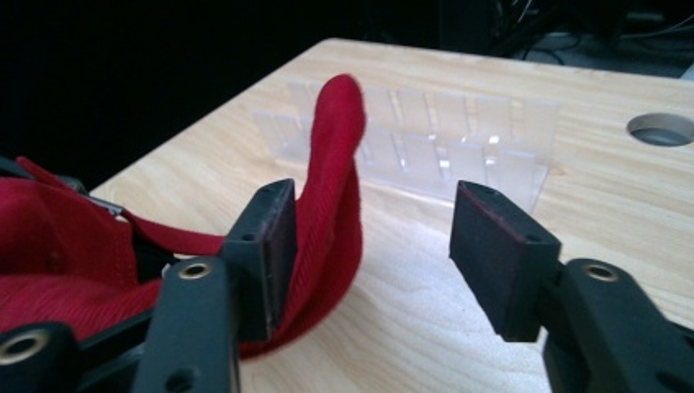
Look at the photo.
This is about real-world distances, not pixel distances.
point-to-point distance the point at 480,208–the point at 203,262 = 0.066 m.
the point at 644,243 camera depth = 0.247 m.
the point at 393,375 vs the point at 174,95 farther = The point at 174,95.
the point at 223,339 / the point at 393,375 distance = 0.205 m.
